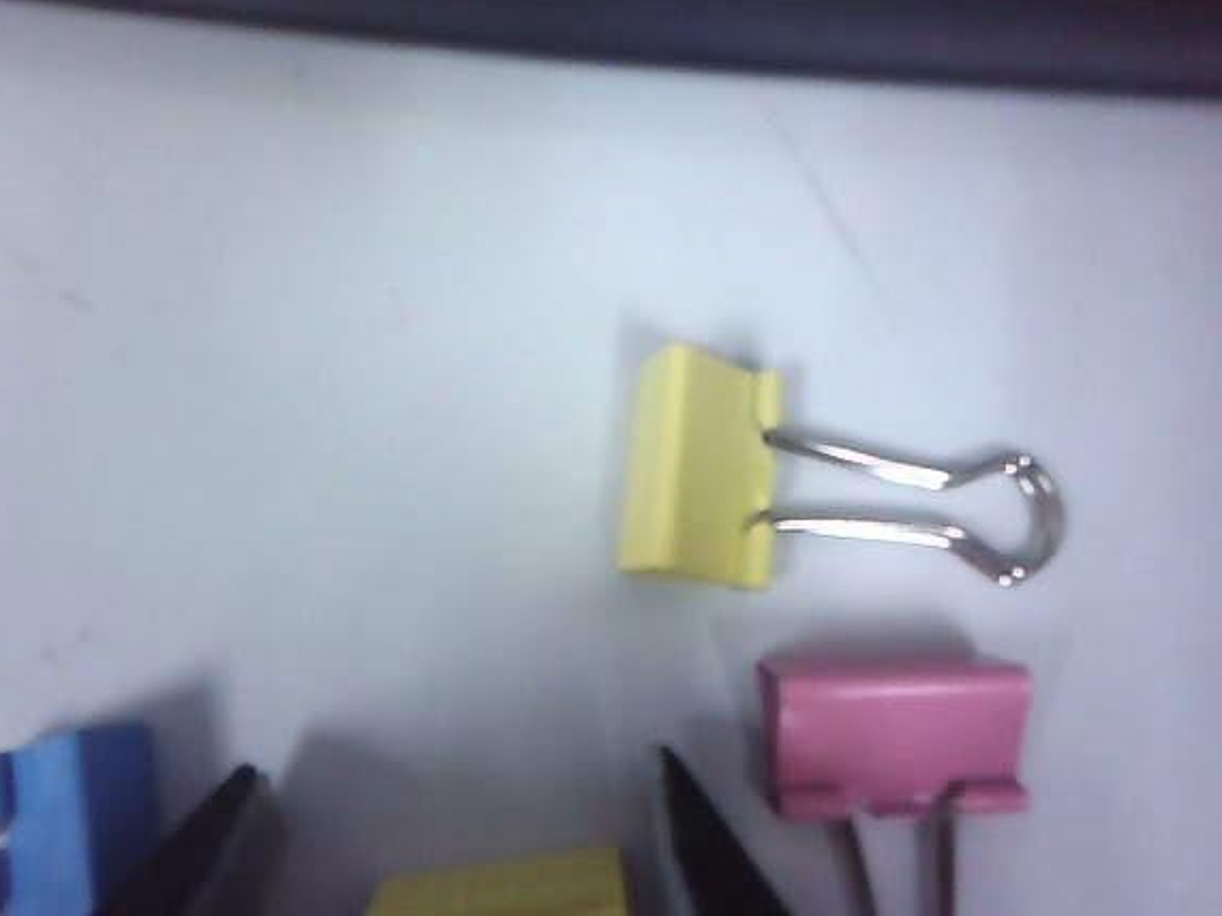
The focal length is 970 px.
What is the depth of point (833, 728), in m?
0.09
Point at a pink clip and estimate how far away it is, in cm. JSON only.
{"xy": [891, 735], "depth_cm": 9.3}
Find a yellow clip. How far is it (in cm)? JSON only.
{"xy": [700, 482], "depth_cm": 9.9}
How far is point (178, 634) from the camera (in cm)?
10.4
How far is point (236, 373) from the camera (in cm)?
11.0
